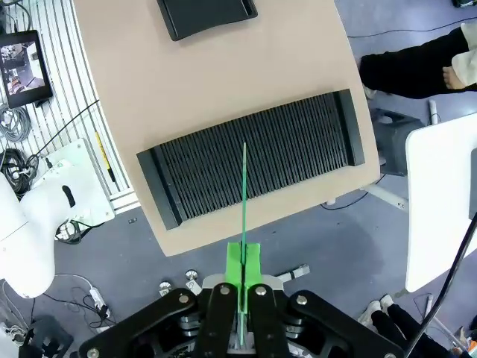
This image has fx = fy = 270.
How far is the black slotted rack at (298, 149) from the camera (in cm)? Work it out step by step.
Actual span ≈ 17.7 cm
Opposite edges: (241, 117), (267, 193)
Apparent span = √((267 − 241)² + (193 − 117)²) = 80 px
Depth = focal length × actual span / apparent span = 270 × 17.7 / 80 = 59.7 cm
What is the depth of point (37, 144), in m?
0.640
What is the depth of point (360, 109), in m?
0.599
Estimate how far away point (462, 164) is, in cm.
69.9
